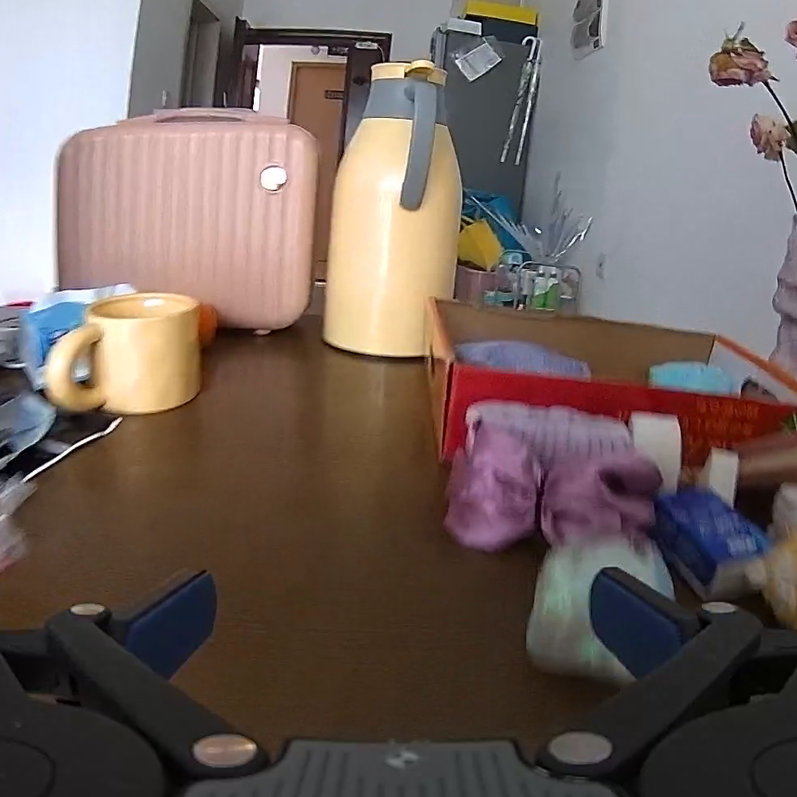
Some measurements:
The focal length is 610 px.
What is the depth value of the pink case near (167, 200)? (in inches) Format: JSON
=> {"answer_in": 23.1}
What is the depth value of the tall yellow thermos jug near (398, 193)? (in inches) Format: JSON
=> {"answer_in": 22.4}
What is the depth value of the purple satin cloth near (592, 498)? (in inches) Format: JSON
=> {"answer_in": 11.9}
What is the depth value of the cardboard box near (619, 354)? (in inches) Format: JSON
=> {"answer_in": 24.5}
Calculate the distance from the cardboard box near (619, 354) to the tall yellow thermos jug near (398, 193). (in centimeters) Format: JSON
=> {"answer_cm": 28.6}
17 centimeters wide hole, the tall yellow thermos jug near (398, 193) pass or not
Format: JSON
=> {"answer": true}
